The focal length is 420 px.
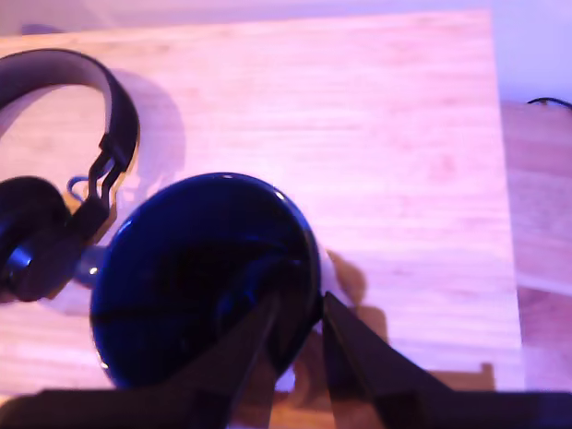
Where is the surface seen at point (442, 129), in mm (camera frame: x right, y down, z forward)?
(100, -55, 269)

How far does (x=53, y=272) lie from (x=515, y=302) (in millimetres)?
253

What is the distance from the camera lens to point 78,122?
308 mm

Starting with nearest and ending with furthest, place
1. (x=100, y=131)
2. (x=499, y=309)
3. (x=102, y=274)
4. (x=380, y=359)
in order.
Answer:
1. (x=380, y=359)
2. (x=102, y=274)
3. (x=499, y=309)
4. (x=100, y=131)

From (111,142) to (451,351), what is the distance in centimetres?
22.8

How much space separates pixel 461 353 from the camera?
0.706 feet

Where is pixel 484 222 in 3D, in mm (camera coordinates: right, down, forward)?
(114, 5, 240)

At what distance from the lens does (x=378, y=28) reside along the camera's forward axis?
0.312 metres

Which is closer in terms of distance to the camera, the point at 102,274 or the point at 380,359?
the point at 380,359

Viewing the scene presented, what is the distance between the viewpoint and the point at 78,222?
0.245 metres

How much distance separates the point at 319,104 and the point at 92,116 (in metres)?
0.164

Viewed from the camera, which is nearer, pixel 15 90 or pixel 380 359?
pixel 380 359

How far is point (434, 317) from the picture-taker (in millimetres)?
224

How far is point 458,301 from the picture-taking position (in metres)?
0.226

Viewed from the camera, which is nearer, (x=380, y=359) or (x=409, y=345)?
(x=380, y=359)

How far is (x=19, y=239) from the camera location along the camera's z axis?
8.85 inches

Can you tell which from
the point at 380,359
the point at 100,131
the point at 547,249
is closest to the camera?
the point at 380,359

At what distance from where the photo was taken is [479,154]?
0.257 meters

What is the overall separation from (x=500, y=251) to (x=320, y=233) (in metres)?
0.101

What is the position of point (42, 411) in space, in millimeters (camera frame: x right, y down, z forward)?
(-31, 25, 54)

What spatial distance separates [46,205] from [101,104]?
0.350 ft

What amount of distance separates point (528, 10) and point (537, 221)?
0.580ft

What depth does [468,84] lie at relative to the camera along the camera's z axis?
0.279m
